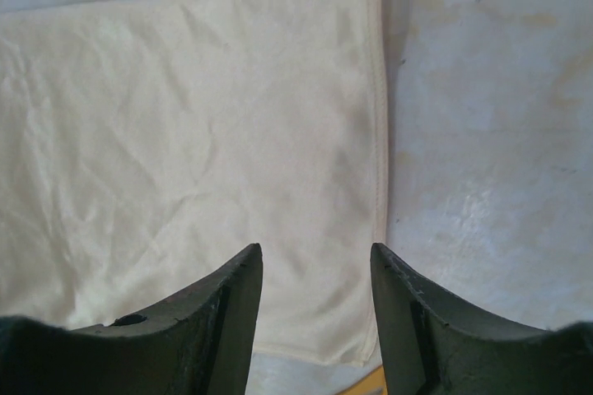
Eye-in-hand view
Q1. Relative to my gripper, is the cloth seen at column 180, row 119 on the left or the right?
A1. left

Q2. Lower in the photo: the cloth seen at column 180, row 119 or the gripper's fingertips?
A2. the gripper's fingertips

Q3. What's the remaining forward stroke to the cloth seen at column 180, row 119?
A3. 10.6 cm

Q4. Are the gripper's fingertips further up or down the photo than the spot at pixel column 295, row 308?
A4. up

